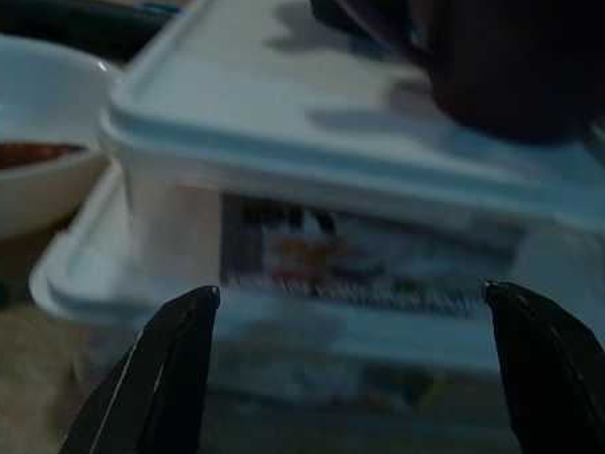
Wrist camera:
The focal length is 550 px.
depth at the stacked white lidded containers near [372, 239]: 0.153 metres.
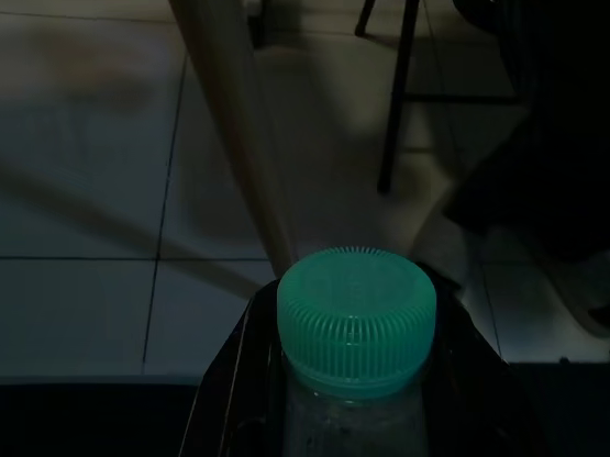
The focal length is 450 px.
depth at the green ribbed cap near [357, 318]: 0.065 metres.
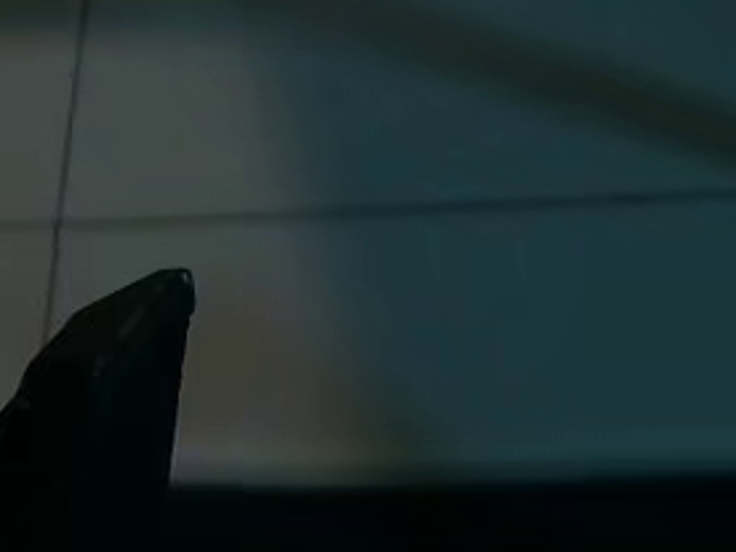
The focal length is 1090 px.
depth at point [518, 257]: 0.649 metres.
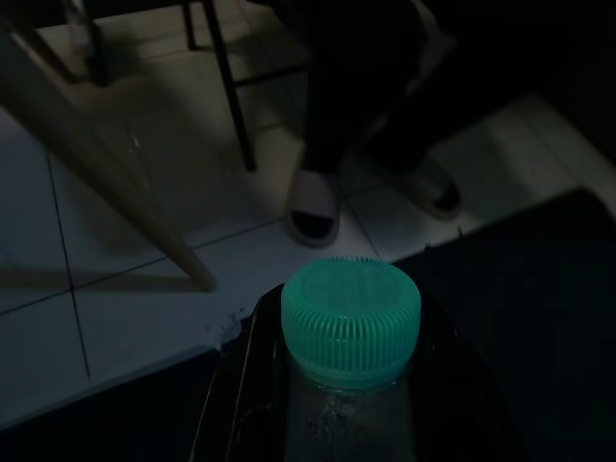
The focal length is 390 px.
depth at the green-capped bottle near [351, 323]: 0.065 metres.
